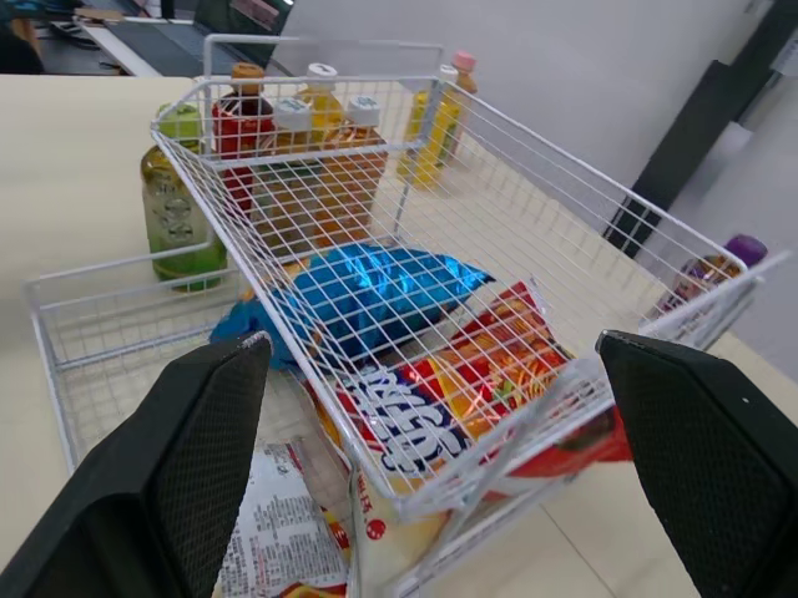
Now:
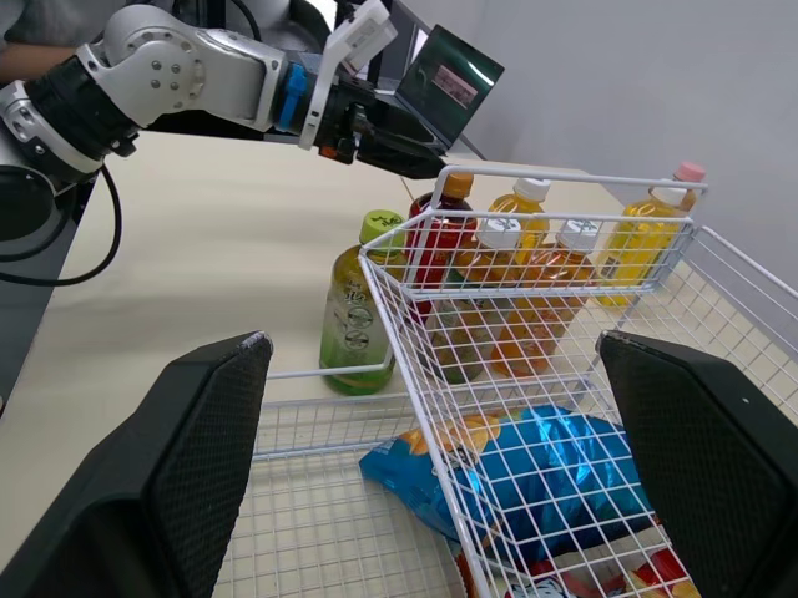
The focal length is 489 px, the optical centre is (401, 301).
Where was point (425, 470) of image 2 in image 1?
[257, 310]
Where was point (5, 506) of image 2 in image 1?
out of view
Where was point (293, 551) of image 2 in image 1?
hidden
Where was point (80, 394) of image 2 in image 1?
out of view
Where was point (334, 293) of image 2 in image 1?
[148, 191]
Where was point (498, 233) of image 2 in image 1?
[288, 113]
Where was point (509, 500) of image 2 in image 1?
[328, 315]
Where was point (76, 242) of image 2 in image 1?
out of view
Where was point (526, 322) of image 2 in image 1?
[335, 195]
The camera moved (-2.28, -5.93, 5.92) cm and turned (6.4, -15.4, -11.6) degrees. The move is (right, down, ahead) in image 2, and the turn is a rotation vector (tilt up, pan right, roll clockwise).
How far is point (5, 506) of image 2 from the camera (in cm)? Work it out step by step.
Match in image 1: out of view, so can't triangulate
Estimated depth ≈ 28.0 cm
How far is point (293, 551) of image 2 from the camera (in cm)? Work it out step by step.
Match in image 1: hidden, so can't triangulate
Estimated depth ≈ 28.6 cm
